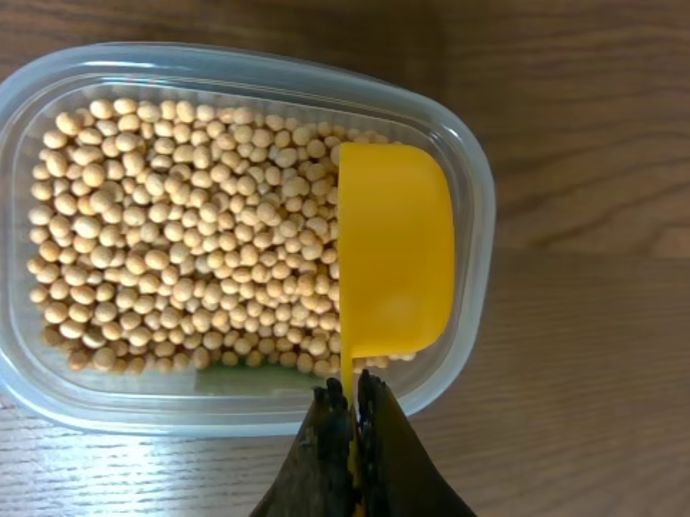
Taking depth into account, point [647, 227] and point [637, 494] are 180 millimetres apart.
From where the picture was taken, point [647, 227] is about 270 millimetres away.
Between point [10, 320] and point [637, 494], the one that comes first in depth is point [10, 320].
Given point [683, 422] and point [568, 240], the farther one from the lens is point [683, 422].
From where the picture was taken, point [88, 427] is about 141 millimetres away.
From the viewpoint of this photo, point [472, 252] is 163 millimetres away.
The estimated distance from point [10, 320] to point [88, 427] is 40 millimetres.
Measured in 3D, the distance from point [683, 422] to point [472, 252] is 254 millimetres.
